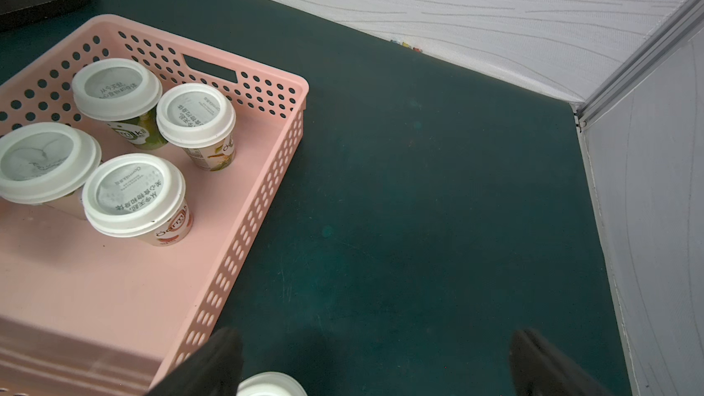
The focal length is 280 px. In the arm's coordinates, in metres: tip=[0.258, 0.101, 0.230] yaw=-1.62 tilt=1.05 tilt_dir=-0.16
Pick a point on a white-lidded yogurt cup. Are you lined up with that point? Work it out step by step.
White-lidded yogurt cup: pixel (135, 190)
Going straight down, the gripper lands at: (329, 370)
Gap right in the image ≈ -0.190 m
Gap up in the image ≈ 0.124 m
Image right, in the arm's axes = (cos(yaw), sin(yaw)) = (cos(-1.62), sin(-1.62)) = (-0.049, -0.999)
Image up, in the arm's axes = (-sin(yaw), cos(yaw)) = (0.999, -0.049)
Move = gap right × image right + gap up × image up = -0.190 × (-0.049, -0.999) + 0.124 × (0.999, -0.049) = (0.133, 0.184) m
Target = tip + move = (0.258, 0.101) + (0.133, 0.184) = (0.391, 0.285) m
Distance to move = √(0.133² + 0.184²) = 0.227 m
Lined up (within 0.02 m)? 0.227 ≥ 0.02, so no
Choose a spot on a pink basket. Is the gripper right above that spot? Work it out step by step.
Pink basket: pixel (90, 311)
Going straight down, the gripper lands at: (329, 370)
Gap right in the image ≈ -0.227 m
Gap up in the image ≈ 0.041 m
Image right, in the arm's axes = (cos(yaw), sin(yaw)) = (cos(-1.62), sin(-1.62)) = (-0.049, -0.999)
Image up, in the arm's axes = (-sin(yaw), cos(yaw)) = (0.999, -0.049)
Move = gap right × image right + gap up × image up = -0.227 × (-0.049, -0.999) + 0.041 × (0.999, -0.049) = (0.052, 0.225) m
Target = tip + move = (0.258, 0.101) + (0.052, 0.225) = (0.310, 0.326) m
Distance to move = √(0.052² + 0.225²) = 0.231 m
Lined up (within 0.02 m)? 0.231 ≥ 0.02, so no
